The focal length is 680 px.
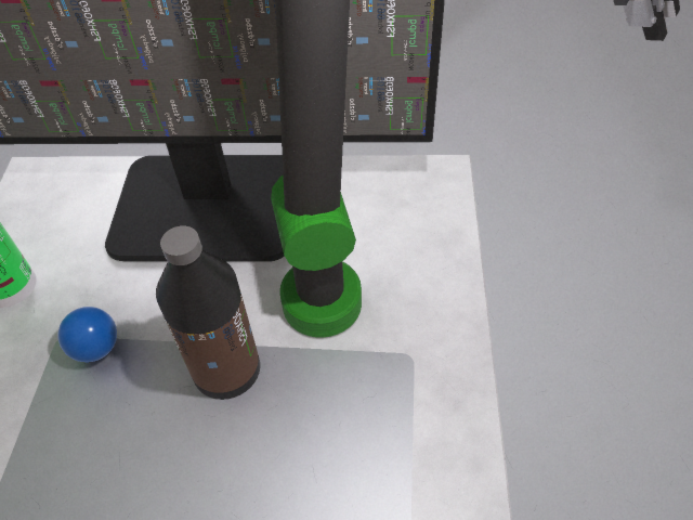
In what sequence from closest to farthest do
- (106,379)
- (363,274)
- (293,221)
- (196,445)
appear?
(293,221), (196,445), (106,379), (363,274)

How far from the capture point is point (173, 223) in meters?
0.806

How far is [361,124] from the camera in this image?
71.3 cm

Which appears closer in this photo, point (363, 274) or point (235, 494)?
point (235, 494)

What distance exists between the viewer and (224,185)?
31.85 inches

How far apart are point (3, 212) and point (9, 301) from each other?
5.91 inches

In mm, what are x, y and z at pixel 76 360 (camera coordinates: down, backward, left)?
(101, -682, 273)

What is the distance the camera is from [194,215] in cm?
81.3

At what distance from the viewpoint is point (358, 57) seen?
0.648m

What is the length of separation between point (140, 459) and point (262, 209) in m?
0.320

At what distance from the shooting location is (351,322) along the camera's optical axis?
28.03 inches

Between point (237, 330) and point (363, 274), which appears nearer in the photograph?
point (237, 330)

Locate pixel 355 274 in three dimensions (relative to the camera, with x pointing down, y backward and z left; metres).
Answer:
(0.016, -0.721, -0.010)

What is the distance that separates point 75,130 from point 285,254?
307 mm

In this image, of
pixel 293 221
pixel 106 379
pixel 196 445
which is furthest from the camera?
pixel 106 379

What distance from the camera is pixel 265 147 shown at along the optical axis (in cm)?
198.8

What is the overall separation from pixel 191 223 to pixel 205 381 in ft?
0.756

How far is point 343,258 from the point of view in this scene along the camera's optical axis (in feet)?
2.046

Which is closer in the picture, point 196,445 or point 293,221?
point 293,221

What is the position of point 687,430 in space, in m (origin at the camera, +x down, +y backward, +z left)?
(0.357, -1.414, -0.713)

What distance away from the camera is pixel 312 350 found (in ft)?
2.310

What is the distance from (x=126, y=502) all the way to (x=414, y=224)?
429 millimetres

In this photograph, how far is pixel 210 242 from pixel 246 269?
55 mm
